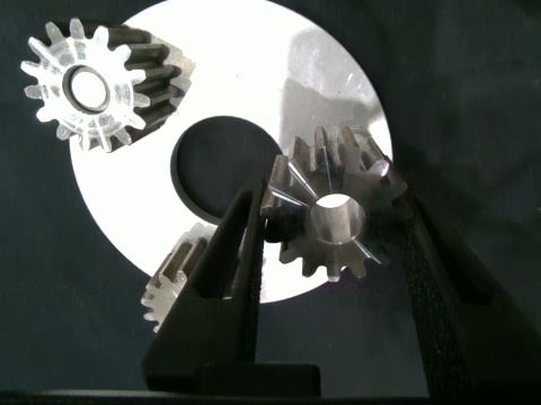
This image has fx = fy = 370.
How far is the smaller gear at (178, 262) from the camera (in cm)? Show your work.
Real span ~ 4.7 cm
Endpoints: (145, 319), (201, 224)
Span in the image = sqrt((201 - 145)**2 + (319 - 224)**2) = 110 px
Depth = focal length * real span / span in the image = 370 * 4.7 / 110 = 15.8 cm
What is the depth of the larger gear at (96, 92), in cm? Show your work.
Real span ~ 4.0 cm
Endpoints: (87, 149), (108, 28)
Span in the image = sqrt((108 - 87)**2 + (149 - 28)**2) = 123 px
Depth = focal length * real span / span in the image = 370 * 4.0 / 123 = 12.0 cm
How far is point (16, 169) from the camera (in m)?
0.17
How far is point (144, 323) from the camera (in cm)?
20.2
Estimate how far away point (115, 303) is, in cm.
19.7
